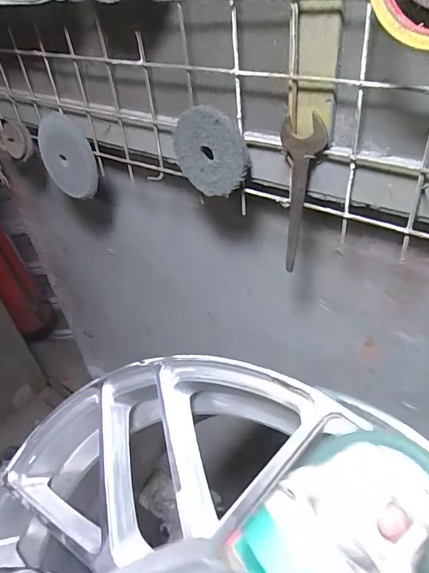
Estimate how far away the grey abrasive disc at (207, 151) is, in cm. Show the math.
Opposite edges: (209, 105), (209, 197)
True size ≈ 9.0 cm
Size in pixels = 197 - 105 = 92 px
Focal length ≈ 430 px
Depth = focal length * true size / size in pixels = 430 * 9.0 / 92 = 42.1 cm
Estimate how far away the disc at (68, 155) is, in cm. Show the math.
Opposite edges: (46, 114), (88, 199)
True size ≈ 12.4 cm
Size in pixels = sqrt((88 - 46)^2 + (199 - 114)^2) = 95 px
Depth = focal length * true size / size in pixels = 430 * 12.4 / 95 = 56.1 cm
